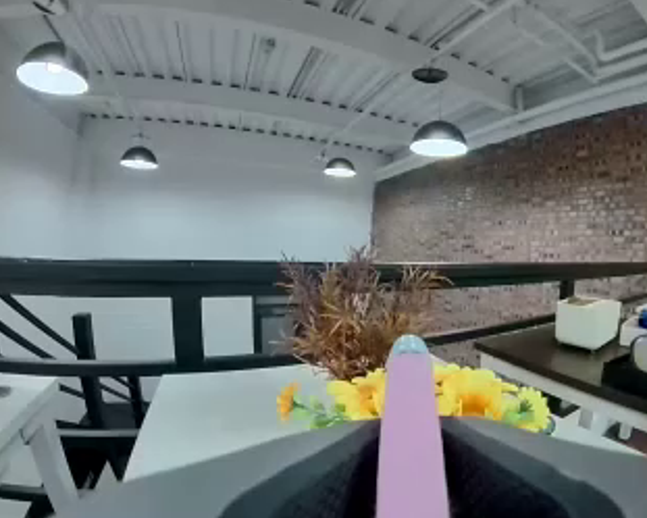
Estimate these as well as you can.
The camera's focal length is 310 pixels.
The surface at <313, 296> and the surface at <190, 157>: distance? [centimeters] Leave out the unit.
480.8

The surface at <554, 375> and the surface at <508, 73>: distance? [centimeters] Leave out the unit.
318.2

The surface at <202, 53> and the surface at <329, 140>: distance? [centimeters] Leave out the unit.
243.6

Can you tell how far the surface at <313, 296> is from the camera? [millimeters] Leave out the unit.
399

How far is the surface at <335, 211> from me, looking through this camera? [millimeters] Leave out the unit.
5237

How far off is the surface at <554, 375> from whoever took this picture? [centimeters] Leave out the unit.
57.2

